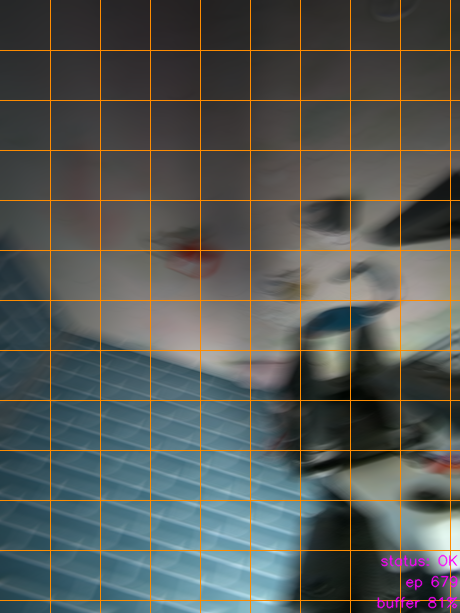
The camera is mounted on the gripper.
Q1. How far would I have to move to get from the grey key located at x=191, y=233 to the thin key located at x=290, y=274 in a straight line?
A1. 5.6 inches

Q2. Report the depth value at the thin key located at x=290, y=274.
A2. 14.6 inches

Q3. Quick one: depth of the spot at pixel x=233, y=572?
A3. 21.7 inches

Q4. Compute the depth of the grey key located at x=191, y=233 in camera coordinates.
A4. 14.2 inches

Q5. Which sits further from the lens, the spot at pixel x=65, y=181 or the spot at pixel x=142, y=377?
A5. the spot at pixel x=142, y=377

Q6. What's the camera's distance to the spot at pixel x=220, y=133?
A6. 10.1 inches

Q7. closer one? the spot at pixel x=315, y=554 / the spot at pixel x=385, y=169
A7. the spot at pixel x=315, y=554

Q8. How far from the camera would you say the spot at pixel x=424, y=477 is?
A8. 5.2 inches

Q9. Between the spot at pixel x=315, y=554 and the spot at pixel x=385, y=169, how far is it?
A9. 12.8 inches

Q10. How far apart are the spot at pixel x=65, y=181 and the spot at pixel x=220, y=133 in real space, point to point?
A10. 8.5 inches

